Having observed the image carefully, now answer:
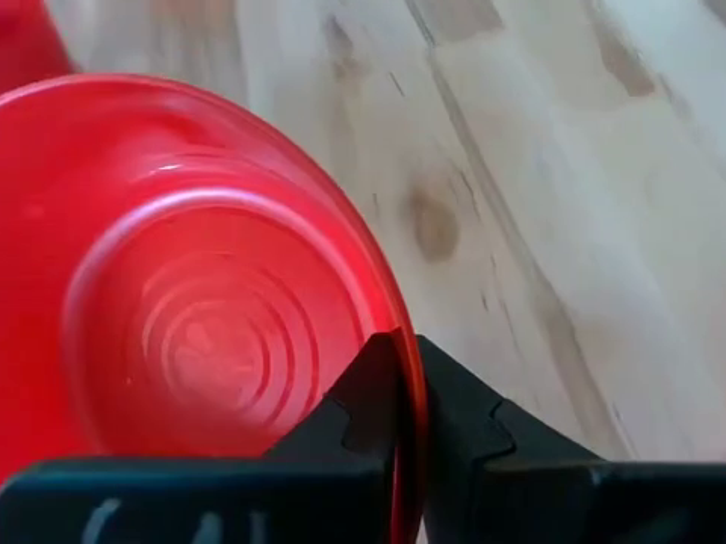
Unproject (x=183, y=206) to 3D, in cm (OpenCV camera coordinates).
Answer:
(-4.5, -1.7, 12.3)

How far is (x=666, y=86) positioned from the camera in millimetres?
194

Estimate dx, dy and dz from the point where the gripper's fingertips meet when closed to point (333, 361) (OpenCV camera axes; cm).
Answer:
(-1.7, 0.1, 0.9)

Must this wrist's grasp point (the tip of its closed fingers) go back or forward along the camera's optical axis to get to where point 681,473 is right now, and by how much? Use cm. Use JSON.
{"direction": "back", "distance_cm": 7.4}

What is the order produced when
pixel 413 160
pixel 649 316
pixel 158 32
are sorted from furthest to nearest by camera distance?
pixel 158 32
pixel 413 160
pixel 649 316

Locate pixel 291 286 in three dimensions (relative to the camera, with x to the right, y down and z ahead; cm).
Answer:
(-1.8, 0.4, 12.0)

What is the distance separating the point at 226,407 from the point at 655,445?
0.117 m

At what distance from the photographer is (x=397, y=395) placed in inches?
3.16

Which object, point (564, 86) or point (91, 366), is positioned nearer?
point (91, 366)

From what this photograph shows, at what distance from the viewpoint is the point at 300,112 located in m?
0.213

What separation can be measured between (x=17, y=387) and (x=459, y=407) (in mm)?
117

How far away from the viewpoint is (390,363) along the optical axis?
8.9 cm

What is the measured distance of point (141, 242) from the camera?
4.99 inches

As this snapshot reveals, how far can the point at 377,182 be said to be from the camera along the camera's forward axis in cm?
19.0

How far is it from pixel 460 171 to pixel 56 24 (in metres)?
0.245

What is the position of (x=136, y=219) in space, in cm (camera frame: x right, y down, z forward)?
(-5.8, -1.3, 12.5)

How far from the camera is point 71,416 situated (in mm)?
131

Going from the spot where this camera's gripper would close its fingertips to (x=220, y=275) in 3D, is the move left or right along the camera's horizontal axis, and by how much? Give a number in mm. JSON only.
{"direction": "left", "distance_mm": 46}

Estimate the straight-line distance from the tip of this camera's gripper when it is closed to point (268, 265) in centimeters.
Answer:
4.1

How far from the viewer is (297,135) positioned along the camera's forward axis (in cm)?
20.7

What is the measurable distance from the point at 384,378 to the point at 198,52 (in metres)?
0.222

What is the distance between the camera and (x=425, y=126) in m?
0.200

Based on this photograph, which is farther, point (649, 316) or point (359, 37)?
point (359, 37)

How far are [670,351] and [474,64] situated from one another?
139 mm

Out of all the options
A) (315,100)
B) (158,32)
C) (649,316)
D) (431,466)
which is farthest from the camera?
(158,32)

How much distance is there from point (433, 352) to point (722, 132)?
16.2 cm

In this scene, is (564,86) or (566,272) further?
(564,86)
